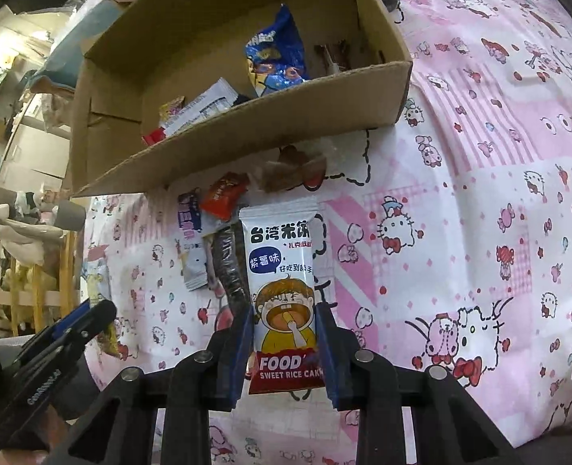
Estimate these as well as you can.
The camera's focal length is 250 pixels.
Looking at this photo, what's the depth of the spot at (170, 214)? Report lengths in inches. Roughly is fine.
Depth: 9 inches.

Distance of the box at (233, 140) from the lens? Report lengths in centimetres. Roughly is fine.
16 centimetres or so.

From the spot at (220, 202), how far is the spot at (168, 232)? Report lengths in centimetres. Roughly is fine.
Just about 8 centimetres.

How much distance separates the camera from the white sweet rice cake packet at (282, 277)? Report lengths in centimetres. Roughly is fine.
12 centimetres.

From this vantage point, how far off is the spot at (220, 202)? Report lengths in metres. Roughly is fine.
The depth is 0.19 metres.

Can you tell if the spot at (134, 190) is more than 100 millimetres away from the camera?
yes

